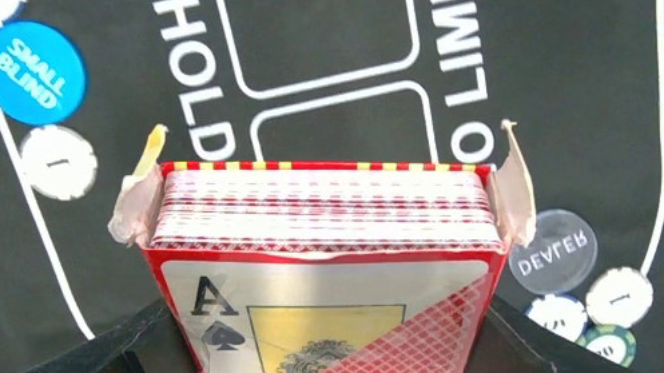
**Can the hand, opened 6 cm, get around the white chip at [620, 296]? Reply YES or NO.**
YES.

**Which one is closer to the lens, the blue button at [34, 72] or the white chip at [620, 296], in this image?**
blue button

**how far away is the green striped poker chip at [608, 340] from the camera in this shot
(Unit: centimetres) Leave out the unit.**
34.9

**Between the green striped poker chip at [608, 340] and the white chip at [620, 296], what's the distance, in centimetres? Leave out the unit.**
2.9

